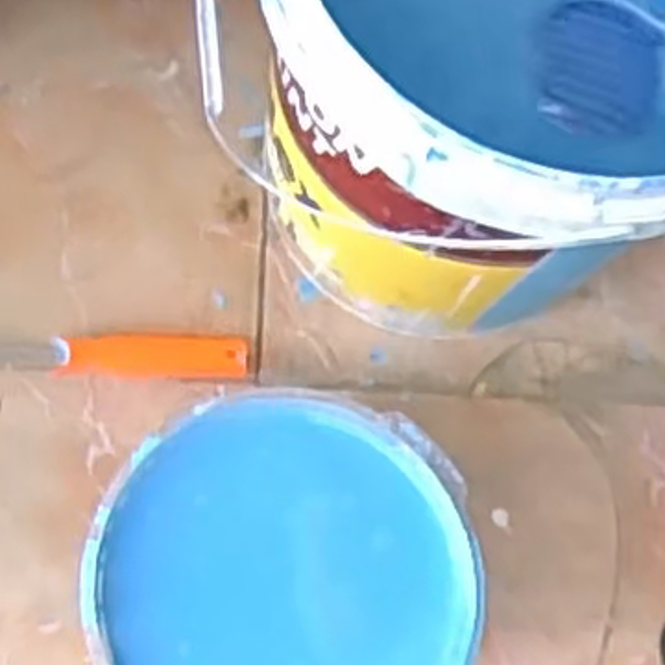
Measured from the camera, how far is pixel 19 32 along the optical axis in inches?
36.46

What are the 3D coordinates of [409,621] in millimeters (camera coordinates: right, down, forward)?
(41, 159, 686)

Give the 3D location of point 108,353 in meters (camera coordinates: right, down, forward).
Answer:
(-0.157, 0.015, 0.838)

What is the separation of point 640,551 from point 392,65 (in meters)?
0.39

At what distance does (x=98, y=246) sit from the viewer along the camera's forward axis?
0.90 m

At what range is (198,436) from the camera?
677mm

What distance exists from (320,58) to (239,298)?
35.8 centimetres

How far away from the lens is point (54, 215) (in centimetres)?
89.6

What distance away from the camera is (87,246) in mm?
896

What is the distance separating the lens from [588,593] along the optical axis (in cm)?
87.6

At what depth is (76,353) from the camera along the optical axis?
32.54 inches

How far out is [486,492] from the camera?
2.900ft

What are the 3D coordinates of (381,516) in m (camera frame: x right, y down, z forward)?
(0.026, 0.103, 0.696)

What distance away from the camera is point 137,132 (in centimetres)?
92.4

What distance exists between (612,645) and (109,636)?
1.266 feet
